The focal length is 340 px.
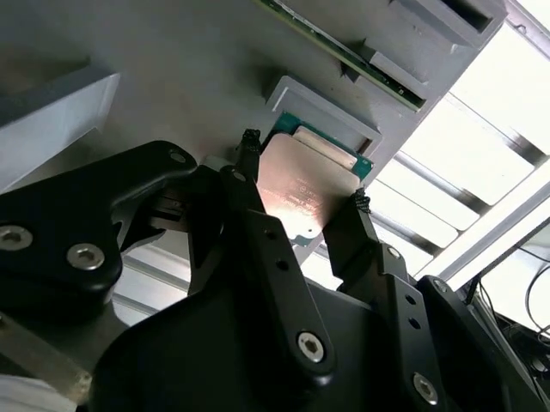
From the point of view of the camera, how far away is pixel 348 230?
13.9 centimetres

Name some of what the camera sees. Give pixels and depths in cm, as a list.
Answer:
- cpu (301, 189): 14.3 cm

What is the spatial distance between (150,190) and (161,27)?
9.8cm

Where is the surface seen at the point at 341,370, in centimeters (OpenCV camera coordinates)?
(1.4, 3.3, 6.8)

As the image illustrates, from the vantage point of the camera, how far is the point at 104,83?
15.9 cm

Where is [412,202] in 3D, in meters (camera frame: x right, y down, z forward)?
(0.085, -0.001, 0.210)

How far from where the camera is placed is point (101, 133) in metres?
0.180

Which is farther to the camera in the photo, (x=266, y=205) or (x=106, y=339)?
(x=266, y=205)

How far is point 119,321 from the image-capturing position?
65 mm

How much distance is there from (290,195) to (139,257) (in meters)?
0.142

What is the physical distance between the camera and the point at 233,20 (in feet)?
0.494

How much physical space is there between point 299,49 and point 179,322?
13.5cm

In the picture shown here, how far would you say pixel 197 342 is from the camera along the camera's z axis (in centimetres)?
6.2

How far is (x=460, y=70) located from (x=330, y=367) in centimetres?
15.6

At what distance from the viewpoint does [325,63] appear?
159 millimetres

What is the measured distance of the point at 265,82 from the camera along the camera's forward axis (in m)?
0.165

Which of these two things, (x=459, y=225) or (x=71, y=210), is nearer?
(x=71, y=210)
